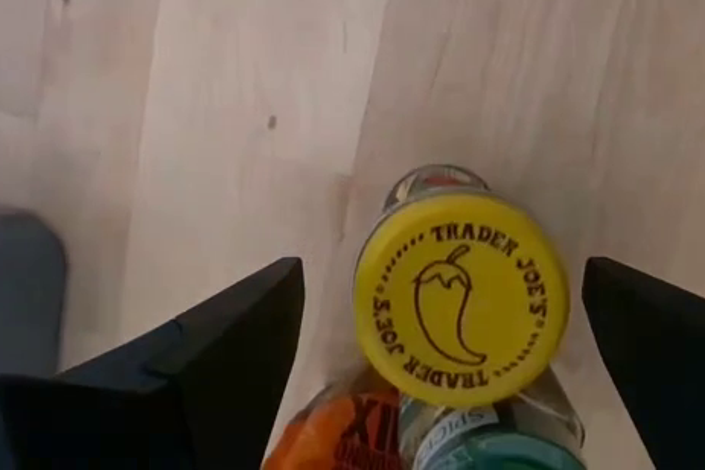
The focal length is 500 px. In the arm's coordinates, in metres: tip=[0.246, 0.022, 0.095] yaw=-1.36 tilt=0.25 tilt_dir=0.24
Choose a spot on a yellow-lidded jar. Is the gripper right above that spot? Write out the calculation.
Yellow-lidded jar: pixel (462, 297)
Going straight down, the gripper lands at: (442, 287)
Gap right in the image: about 0.004 m
Gap up in the image: about -0.002 m
Image right, in the arm's axes = (cos(yaw), sin(yaw)) = (cos(-1.36), sin(-1.36)) = (0.209, -0.978)
Image up, in the arm's axes = (-sin(yaw), cos(yaw)) = (0.978, 0.209)
Move = gap right * image right + gap up * image up = 0.004 * (0.209, -0.978) + (-0.002) * (0.978, 0.209) = (-0.001, -0.004) m
New position = tip + move = (0.246, 0.022) + (-0.001, -0.004) = (0.245, 0.018) m
Distance to move = sqrt((-0.001)^2 + (-0.004)^2) = 0.004 m
Lined up (within 0.02 m)? 0.004 < 0.02, so yes
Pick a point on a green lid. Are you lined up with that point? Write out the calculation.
Green lid: pixel (500, 449)
Going straight down, the gripper lands at: (442, 287)
Gap right in the image: about 0.013 m
Gap up in the image: about -0.038 m
Image right, in the arm's axes = (cos(yaw), sin(yaw)) = (cos(-1.36), sin(-1.36)) = (0.209, -0.978)
Image up, in the arm's axes = (-sin(yaw), cos(yaw)) = (0.978, 0.209)
Move = gap right * image right + gap up * image up = 0.013 * (0.209, -0.978) + (-0.038) * (0.978, 0.209) = (-0.034, -0.021) m
New position = tip + move = (0.246, 0.022) + (-0.034, -0.021) = (0.212, 0.001) m
Distance to move = sqrt((-0.034)^2 + (-0.021)^2) = 0.040 m
Lined up (within 0.02 m)? 0.040 >= 0.02, so no
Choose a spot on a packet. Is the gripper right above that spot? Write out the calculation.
Packet: pixel (340, 441)
Going straight down, the gripper lands at: (442, 287)
Gap right in the image: about -0.030 m
Gap up in the image: about -0.066 m
Image right, in the arm's axes = (cos(yaw), sin(yaw)) = (cos(-1.36), sin(-1.36)) = (0.209, -0.978)
Image up, in the arm's axes = (-sin(yaw), cos(yaw)) = (0.978, 0.209)
Move = gap right * image right + gap up * image up = -0.030 * (0.209, -0.978) + (-0.066) * (0.978, 0.209) = (-0.071, 0.016) m
New position = tip + move = (0.246, 0.022) + (-0.071, 0.016) = (0.175, 0.038) m
Distance to move = sqrt((-0.071)^2 + 0.016^2) = 0.073 m
Lined up (within 0.02 m)? 0.073 >= 0.02, so no
